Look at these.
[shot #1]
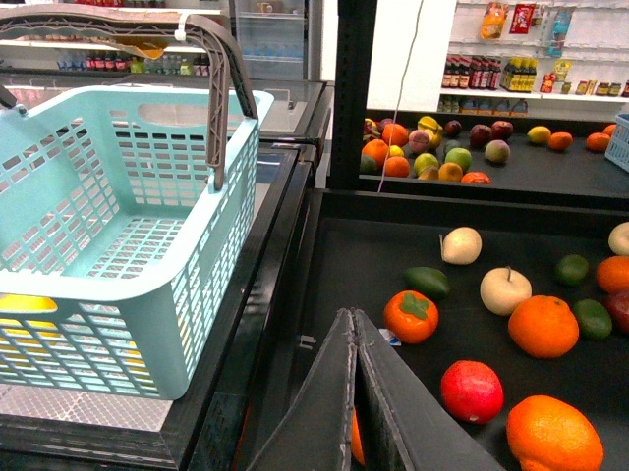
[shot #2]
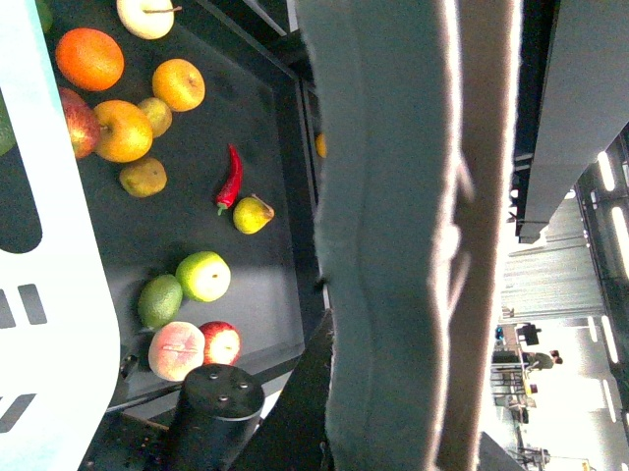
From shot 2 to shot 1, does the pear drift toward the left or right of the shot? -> right
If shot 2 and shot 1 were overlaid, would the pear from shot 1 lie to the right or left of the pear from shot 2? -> right
